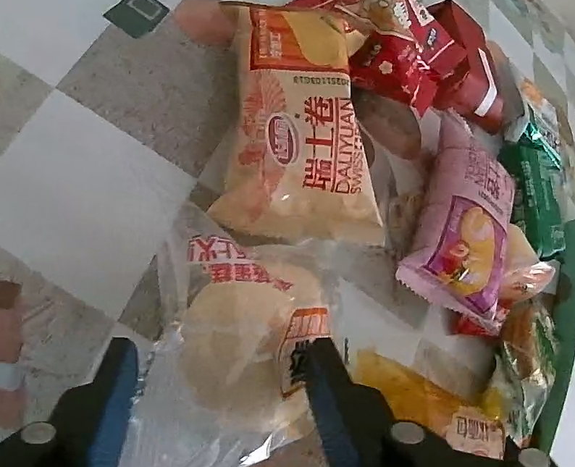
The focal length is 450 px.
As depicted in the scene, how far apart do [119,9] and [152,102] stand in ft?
0.157

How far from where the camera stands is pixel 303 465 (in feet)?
0.558

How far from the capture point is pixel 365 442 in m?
0.080

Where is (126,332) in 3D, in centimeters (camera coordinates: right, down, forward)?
(-5.6, 3.5, 14.5)

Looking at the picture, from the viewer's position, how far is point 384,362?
188 mm

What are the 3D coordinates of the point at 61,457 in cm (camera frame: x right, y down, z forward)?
(-4.0, 4.2, 6.6)

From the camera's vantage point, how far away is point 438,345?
0.723 ft

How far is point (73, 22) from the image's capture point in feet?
0.501

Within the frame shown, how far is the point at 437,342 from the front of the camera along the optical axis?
220 mm

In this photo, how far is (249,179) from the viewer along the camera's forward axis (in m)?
0.153

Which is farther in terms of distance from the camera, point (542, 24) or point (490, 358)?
point (542, 24)

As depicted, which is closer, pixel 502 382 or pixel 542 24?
pixel 502 382

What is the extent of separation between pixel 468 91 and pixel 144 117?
187 mm

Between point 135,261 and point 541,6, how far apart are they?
0.521m

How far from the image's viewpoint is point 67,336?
0.134 metres

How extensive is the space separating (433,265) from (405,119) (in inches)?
3.61

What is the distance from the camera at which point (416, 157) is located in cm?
23.5

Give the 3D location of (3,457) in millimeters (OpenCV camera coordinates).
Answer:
(-50, 41, 61)

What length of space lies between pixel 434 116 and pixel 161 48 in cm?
16.4

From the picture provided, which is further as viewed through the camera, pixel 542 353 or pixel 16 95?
pixel 542 353

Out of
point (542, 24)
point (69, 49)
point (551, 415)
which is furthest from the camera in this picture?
point (542, 24)

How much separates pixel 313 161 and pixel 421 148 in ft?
0.355

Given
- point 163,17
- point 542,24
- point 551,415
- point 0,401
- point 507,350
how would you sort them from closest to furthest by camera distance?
point 0,401 → point 163,17 → point 507,350 → point 551,415 → point 542,24
